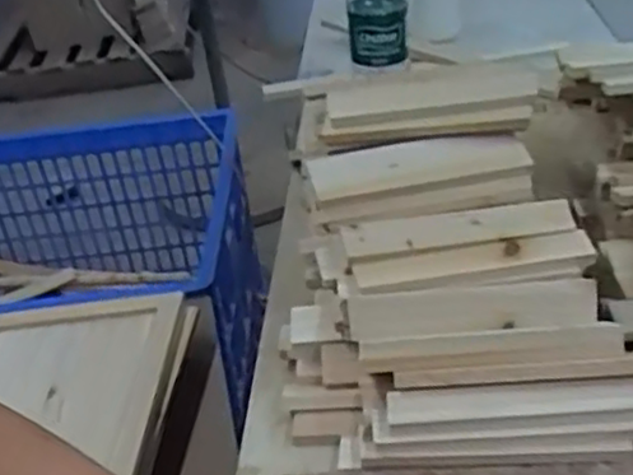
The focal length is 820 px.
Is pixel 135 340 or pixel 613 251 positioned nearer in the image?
pixel 613 251

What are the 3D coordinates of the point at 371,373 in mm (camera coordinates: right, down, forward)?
(34, 83, 500)

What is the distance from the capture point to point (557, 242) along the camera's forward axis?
538 mm

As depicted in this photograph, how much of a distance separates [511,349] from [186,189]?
1.34 metres

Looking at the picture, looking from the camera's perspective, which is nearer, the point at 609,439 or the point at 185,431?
the point at 609,439

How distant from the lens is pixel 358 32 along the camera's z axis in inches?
33.12

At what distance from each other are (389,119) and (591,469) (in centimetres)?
29.0

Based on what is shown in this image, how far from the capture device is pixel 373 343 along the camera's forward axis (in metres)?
0.50

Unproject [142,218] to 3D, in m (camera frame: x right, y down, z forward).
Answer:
(-0.374, -0.041, 1.797)

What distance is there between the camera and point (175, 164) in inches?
68.26

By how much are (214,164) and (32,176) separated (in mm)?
379

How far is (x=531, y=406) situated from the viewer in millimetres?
471

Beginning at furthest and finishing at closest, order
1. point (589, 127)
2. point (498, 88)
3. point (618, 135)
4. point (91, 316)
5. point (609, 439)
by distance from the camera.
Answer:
point (91, 316) → point (589, 127) → point (618, 135) → point (498, 88) → point (609, 439)

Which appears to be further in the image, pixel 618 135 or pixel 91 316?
pixel 91 316

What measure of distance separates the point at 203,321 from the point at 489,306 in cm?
61.5

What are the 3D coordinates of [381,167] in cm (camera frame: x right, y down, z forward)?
(4.7, -5.0, 59.1)

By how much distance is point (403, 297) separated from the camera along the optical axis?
51.5 cm

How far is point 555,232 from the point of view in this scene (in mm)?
543

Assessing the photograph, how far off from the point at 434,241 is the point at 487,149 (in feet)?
0.31

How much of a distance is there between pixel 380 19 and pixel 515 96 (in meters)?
0.27

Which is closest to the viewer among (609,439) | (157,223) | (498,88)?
(609,439)

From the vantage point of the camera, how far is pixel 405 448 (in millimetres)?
472

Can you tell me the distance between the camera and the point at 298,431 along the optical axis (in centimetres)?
51.6
